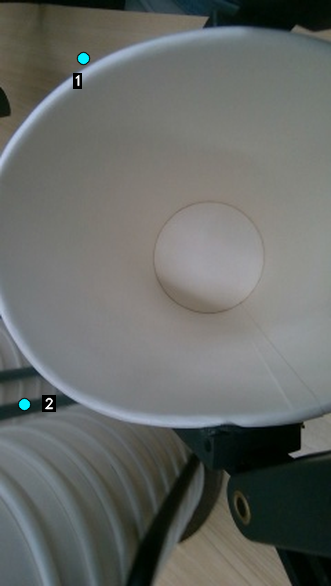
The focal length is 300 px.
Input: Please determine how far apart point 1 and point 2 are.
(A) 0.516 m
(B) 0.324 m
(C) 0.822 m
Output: (B) 0.324 m
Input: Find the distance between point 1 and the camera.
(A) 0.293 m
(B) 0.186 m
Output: (A) 0.293 m
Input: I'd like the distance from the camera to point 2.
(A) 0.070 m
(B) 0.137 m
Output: (B) 0.137 m
